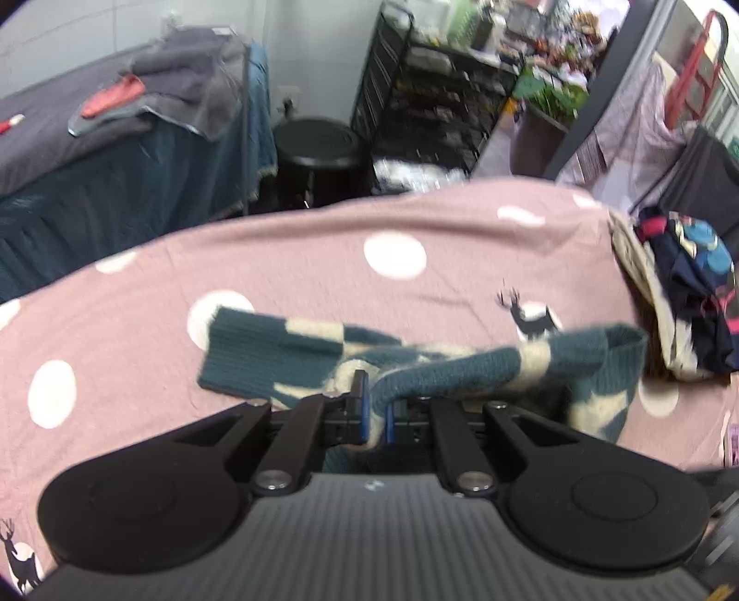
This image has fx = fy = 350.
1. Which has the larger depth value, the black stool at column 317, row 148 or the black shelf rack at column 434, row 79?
the black stool
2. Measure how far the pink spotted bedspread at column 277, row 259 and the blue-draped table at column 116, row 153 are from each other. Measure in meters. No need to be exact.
0.46 m
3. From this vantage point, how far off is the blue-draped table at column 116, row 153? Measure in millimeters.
465 mm
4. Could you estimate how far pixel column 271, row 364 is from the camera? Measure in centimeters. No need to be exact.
27 cm
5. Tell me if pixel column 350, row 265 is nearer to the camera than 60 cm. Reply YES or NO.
YES
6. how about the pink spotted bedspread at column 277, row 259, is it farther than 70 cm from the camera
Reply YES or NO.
NO
